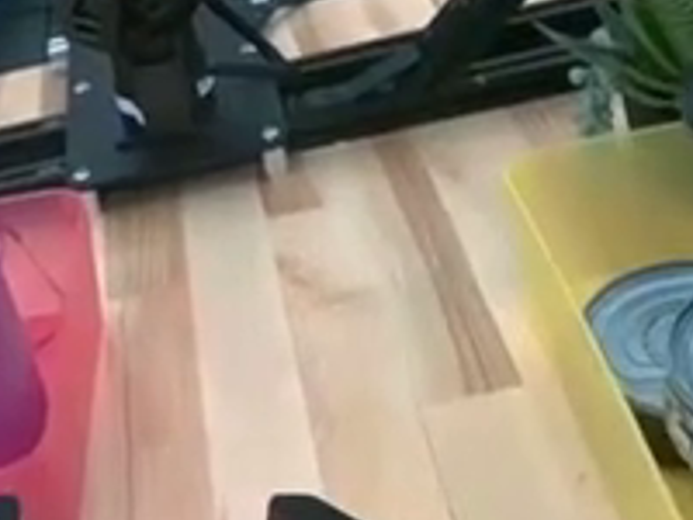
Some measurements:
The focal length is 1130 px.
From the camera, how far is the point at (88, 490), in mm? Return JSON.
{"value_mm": 461}
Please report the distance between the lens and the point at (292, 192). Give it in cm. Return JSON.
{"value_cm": 62.2}
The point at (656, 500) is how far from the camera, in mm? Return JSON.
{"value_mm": 361}
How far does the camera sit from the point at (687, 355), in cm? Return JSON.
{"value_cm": 38.9}
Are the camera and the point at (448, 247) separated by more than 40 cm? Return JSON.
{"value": true}
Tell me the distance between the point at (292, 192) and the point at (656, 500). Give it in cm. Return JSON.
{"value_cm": 30.7}
